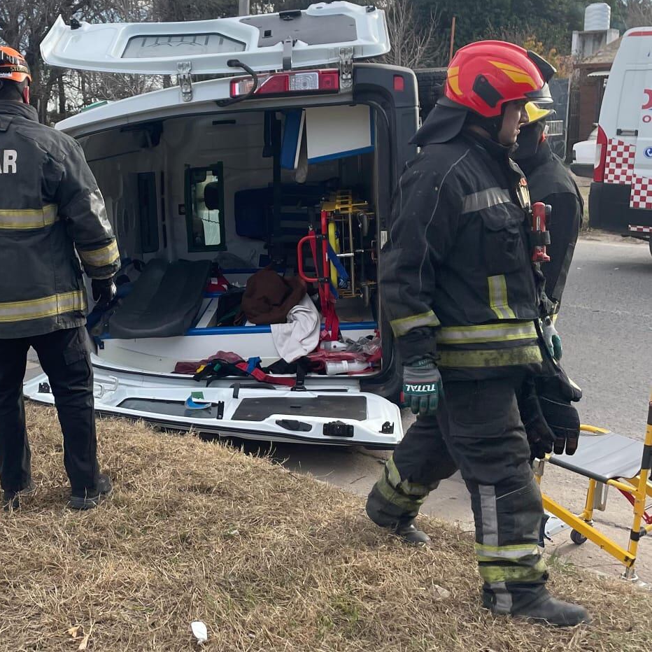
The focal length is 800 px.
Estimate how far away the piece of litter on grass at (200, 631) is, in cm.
270.5
